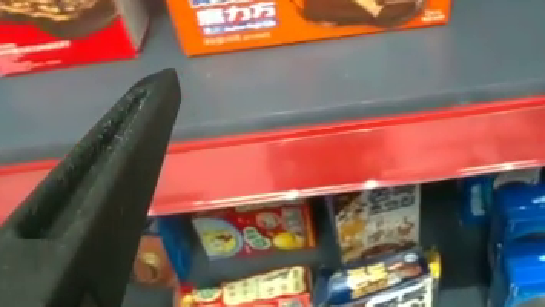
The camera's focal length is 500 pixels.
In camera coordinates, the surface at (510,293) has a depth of 48.8 centimeters.
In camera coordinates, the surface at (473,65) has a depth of 28.2 centimeters.
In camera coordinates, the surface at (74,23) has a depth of 32.4 centimeters.
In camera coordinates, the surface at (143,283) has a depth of 67.5 centimeters.
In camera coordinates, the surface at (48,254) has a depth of 7.8 centimeters.
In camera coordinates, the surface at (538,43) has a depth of 28.7 centimeters.
